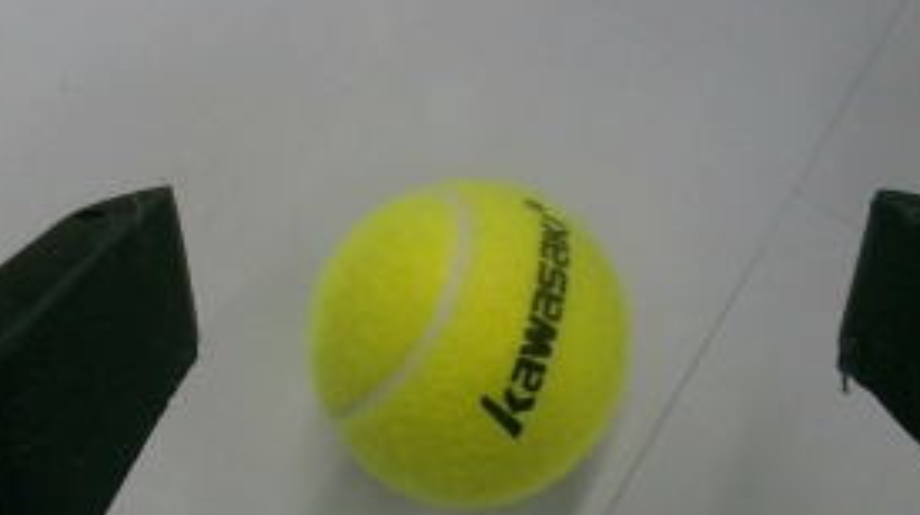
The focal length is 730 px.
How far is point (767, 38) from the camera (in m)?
0.244
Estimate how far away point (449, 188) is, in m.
0.140
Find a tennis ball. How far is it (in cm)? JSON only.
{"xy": [466, 339], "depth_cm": 12.2}
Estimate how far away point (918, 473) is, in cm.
18.8
